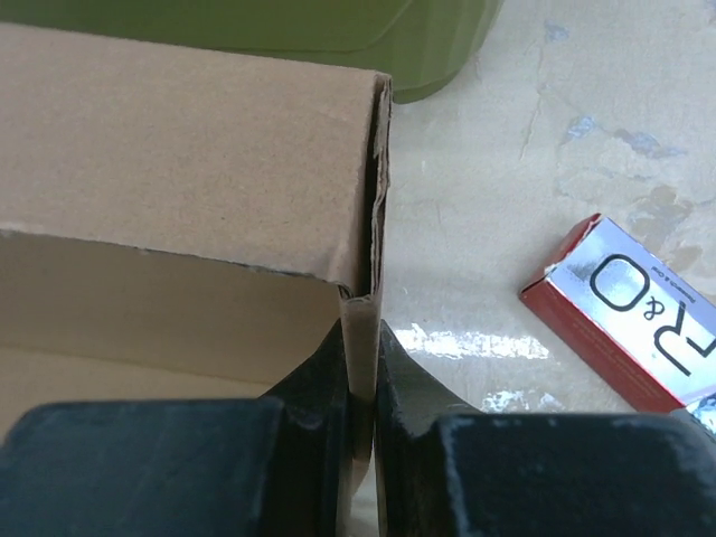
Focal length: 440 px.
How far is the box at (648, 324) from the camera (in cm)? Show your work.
Real size ≈ 5.9 cm
Endpoints: (604, 377), (684, 283)
Size in the image = sqrt((684 - 604)^2 + (377 - 283)^2) = 123 px
Distance from the camera = focal length * real size / size in the image = 440 * 5.9 / 123 = 21.1 cm
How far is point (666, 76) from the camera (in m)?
0.273
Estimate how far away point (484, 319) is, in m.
0.243
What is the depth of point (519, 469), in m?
0.031
